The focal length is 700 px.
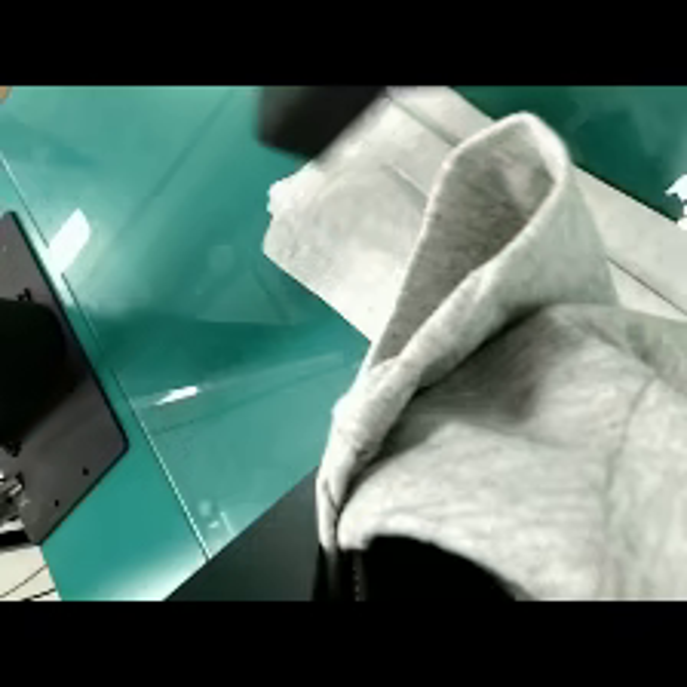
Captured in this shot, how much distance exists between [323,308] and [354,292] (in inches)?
1.27

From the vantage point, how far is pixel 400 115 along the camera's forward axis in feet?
1.306

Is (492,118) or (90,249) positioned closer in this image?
(492,118)

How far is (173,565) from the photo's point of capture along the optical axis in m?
0.529

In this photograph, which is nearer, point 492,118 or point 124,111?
point 492,118

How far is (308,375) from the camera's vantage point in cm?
45.1

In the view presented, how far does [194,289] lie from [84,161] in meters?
0.168

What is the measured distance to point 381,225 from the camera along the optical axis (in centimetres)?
40.3

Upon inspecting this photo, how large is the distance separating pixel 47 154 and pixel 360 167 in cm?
32.7

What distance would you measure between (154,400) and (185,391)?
1.35 inches

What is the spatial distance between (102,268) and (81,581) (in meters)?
0.264

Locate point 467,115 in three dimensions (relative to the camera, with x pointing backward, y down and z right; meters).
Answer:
(-0.376, -0.142, 0.090)

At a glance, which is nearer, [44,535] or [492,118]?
[492,118]

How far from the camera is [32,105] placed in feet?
2.031

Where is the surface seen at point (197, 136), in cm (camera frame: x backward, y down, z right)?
(-50.3, -17.5, -7.2)

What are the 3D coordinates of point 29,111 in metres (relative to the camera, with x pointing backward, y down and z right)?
(-0.622, -0.238, -0.237)

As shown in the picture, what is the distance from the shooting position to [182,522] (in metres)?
0.523

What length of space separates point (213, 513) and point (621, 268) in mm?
310

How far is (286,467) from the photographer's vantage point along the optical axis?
46.3 centimetres

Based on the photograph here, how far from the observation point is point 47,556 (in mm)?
623

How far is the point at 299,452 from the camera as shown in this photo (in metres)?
0.457
